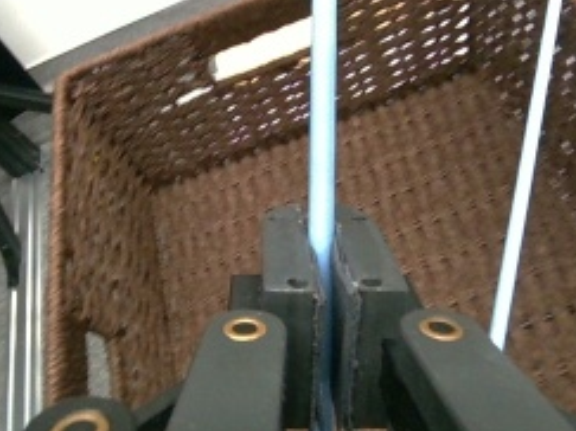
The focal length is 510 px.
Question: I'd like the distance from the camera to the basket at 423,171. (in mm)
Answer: 332 mm.

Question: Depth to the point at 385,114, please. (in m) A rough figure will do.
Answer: It's roughly 0.36 m from the lens.

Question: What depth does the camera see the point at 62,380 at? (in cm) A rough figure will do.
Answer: About 20 cm.

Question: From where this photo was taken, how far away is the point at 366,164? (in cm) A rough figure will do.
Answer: Somewhere near 35 cm.

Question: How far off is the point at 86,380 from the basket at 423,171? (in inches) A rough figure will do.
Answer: I get 9 in.

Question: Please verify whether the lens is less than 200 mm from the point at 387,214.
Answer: Nope.

